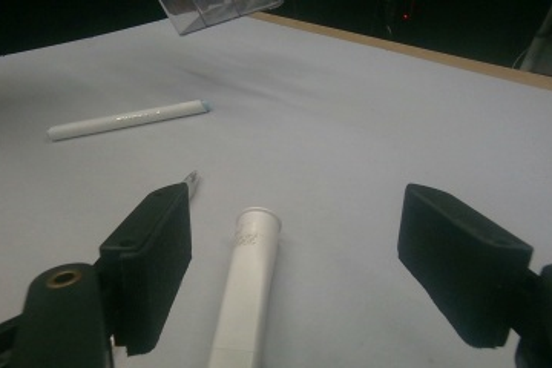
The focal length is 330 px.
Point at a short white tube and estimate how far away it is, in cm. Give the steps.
Pixel: (241, 316)
Endpoints: (226, 285), (268, 294)
Size in the image = sqrt((268 - 226)**2 + (294 - 285)**2) = 43 px
Physical size ~ 2.0 cm
Distance from the camera = focal length * physical size / size in the image = 330 * 2.0 / 43 = 15.3 cm
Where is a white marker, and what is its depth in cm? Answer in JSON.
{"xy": [101, 124], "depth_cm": 30.5}
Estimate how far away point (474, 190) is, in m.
0.229
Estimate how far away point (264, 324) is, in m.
0.144
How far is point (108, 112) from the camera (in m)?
0.340
